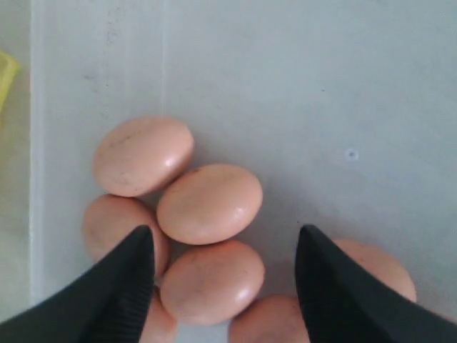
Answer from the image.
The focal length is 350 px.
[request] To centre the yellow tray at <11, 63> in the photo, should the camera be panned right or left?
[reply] left
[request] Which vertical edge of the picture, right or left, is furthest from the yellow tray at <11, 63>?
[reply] right
